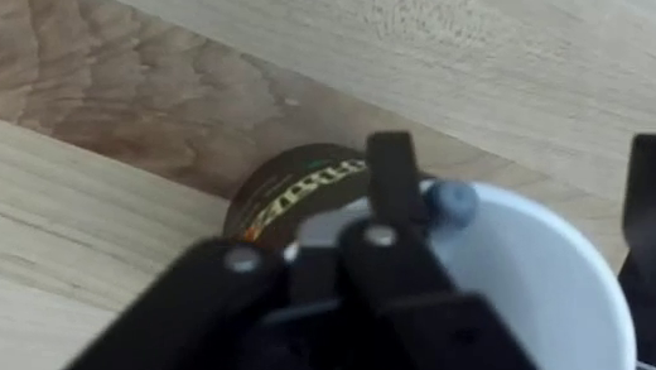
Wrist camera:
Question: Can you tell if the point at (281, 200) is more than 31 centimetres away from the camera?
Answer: no

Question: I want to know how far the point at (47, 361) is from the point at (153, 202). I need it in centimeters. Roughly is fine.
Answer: around 6 centimetres

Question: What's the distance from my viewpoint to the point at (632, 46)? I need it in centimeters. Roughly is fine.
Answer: around 30 centimetres

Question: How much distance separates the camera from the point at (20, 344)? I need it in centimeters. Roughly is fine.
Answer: around 27 centimetres

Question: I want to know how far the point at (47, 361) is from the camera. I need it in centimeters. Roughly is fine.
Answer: around 28 centimetres

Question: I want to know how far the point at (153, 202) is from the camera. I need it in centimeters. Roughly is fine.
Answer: around 27 centimetres

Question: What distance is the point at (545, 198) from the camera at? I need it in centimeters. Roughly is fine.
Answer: around 30 centimetres

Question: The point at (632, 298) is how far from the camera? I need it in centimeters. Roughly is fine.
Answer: around 133 centimetres

